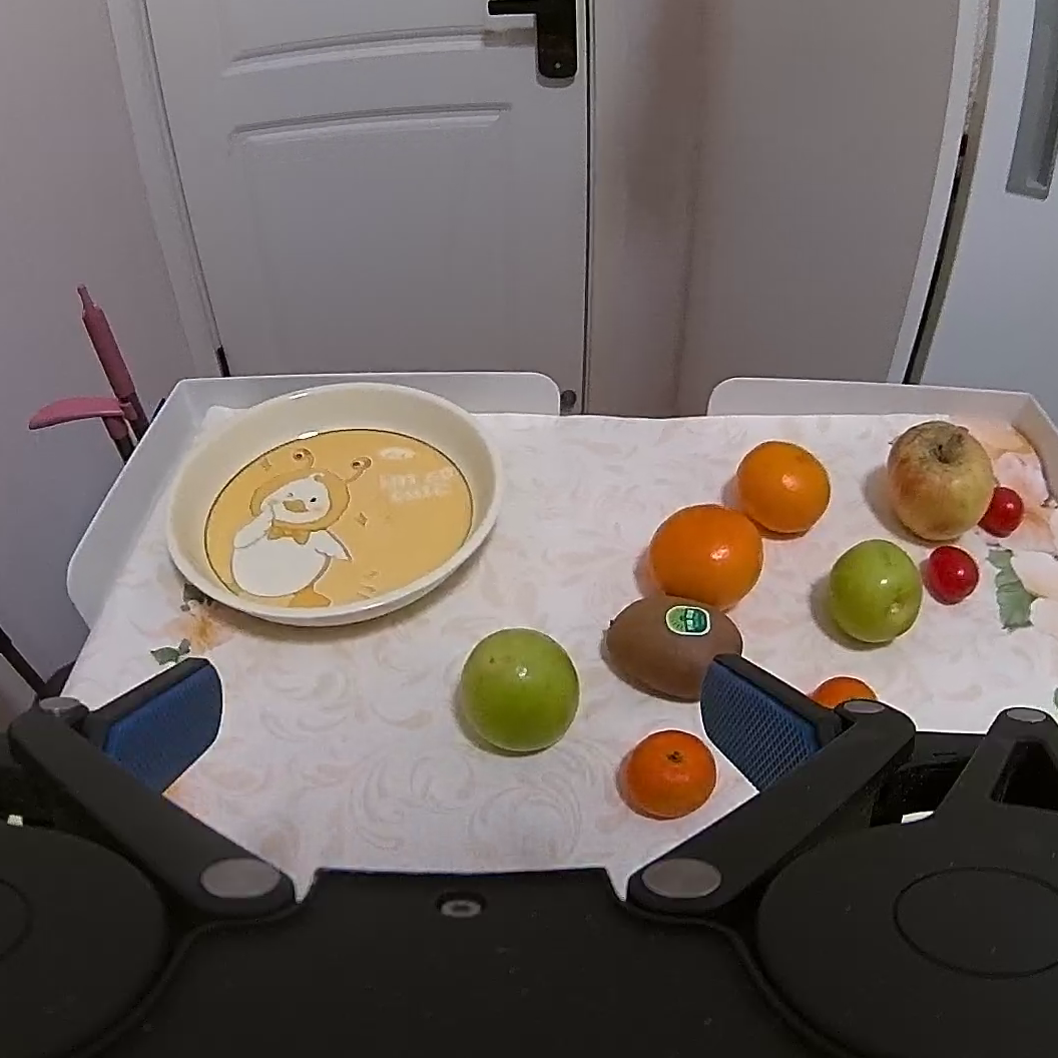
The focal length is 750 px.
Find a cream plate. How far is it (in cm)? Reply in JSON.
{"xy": [330, 507], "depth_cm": 45.6}
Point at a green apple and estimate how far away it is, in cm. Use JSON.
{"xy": [519, 678], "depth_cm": 31.4}
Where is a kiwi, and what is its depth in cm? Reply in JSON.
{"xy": [663, 642], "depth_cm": 33.5}
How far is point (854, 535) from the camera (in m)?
0.419
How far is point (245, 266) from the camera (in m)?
1.383
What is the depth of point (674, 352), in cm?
145.9
